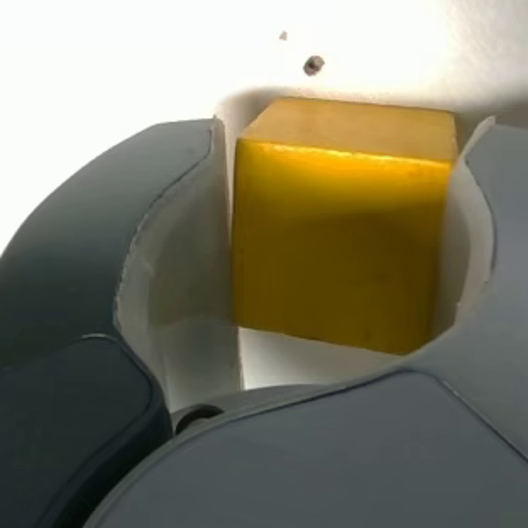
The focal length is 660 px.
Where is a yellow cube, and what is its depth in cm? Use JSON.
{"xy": [341, 222], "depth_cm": 11.8}
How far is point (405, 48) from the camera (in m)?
0.145
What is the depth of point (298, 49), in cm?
15.2
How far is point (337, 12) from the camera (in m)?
0.147
